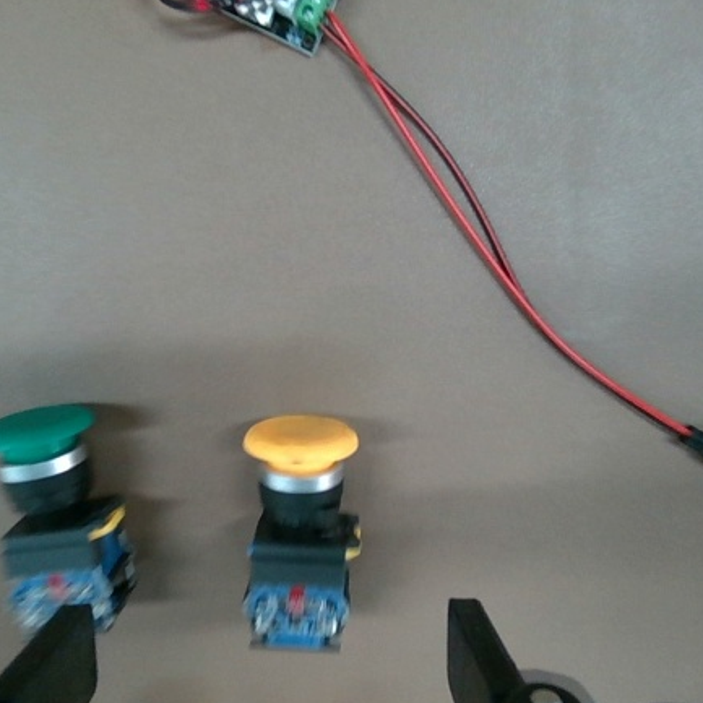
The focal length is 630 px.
Given the wrist camera frame, should the end effector be moved up or down to point directly at the yellow-capped button seen at (299,445)?
A: up B: down
A
left or right of the gripper, the green-capped button seen at (28,437)?
A: right B: left
B
Need to align with the small circuit board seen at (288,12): what's my horizontal and vertical correction?
A: 0.2 centimetres to the right, then 17.7 centimetres up B: 0.2 centimetres to the right, then 17.7 centimetres down
A
What's the forward offset of the yellow-capped button seen at (299,445) from the fingertips along the tool axis?
A: 2.1 centimetres B: 8.3 centimetres C: 4.1 centimetres D: 16.6 centimetres
C
how much further does the gripper need to advance to be level with the small circuit board
A: 10.9 centimetres B: 5.2 centimetres
B
